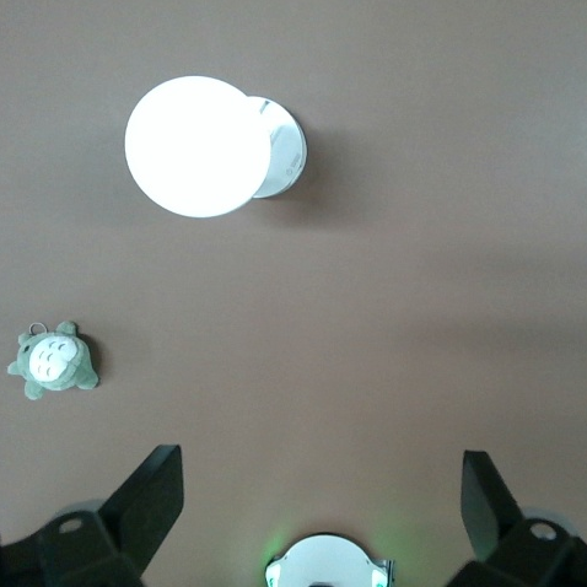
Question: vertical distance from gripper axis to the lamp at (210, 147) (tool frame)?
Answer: 165 millimeters up.

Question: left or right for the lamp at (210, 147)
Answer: Left.

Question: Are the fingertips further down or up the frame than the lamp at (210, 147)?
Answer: Down.

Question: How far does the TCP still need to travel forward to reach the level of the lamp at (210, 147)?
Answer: About 242 millimeters.

